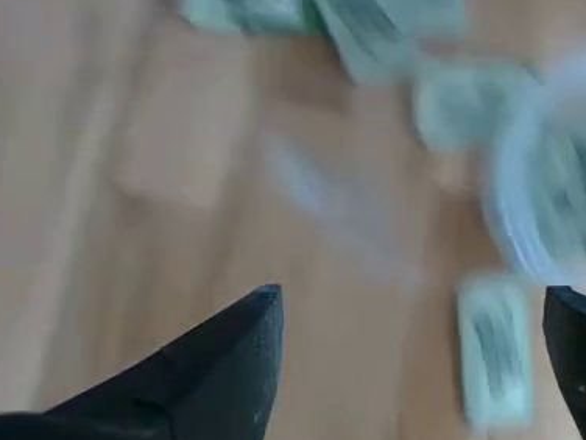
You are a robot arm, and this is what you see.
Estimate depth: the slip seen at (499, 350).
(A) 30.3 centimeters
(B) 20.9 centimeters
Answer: B
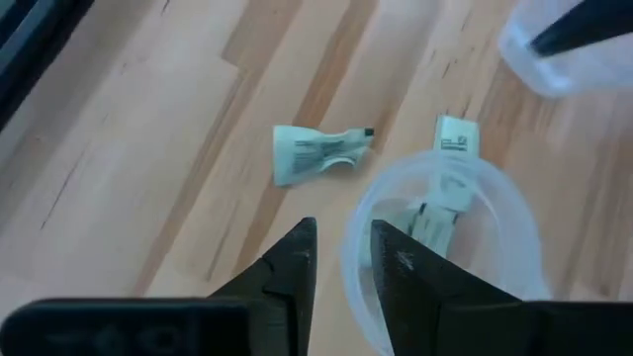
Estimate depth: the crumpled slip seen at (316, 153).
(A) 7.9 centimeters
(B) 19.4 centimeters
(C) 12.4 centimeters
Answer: B
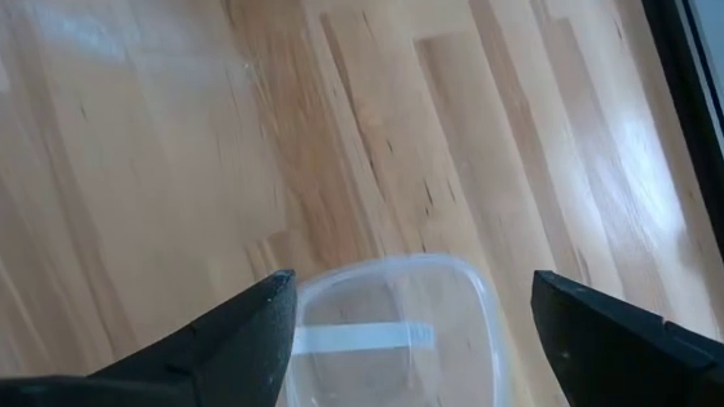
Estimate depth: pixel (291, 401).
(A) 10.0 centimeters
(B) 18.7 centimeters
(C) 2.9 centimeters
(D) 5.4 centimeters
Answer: B
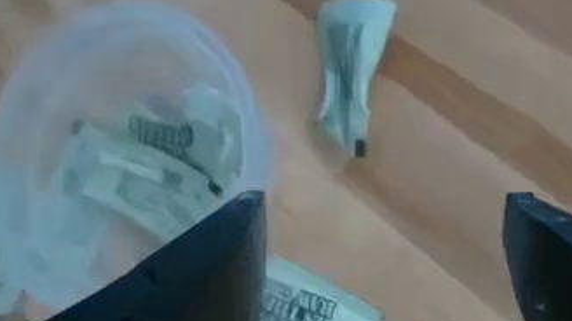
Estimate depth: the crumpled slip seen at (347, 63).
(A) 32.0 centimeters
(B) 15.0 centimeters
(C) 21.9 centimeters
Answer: C
